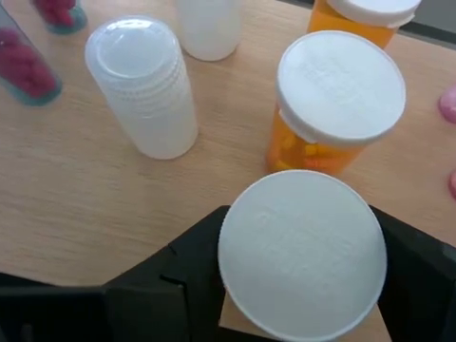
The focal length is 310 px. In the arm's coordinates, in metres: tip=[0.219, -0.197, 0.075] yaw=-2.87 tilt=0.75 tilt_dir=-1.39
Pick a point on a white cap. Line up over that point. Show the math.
White cap: at (303, 250)
Going straight down, the gripper lands at: (303, 223)
Gap right in the image ≈ -0.005 m
Gap up in the image ≈ -0.013 m
Image right, in the arm's axes = (cos(yaw), sin(yaw)) = (cos(-2.87), sin(-2.87)) = (-0.963, -0.268)
Image up, in the arm's axes = (-sin(yaw), cos(yaw)) = (0.268, -0.963)
Move = gap right × image right + gap up × image up = -0.005 × (-0.963, -0.268) + (-0.013) × (0.268, -0.963) = (0.001, 0.014) m
Target = tip + move = (0.219, -0.197) + (0.001, 0.014) = (0.220, -0.183) m
Length of the move = √(0.001² + 0.014²) = 0.014 m
Already lined up (within 0.02 m)? 0.014 < 0.02, so yes
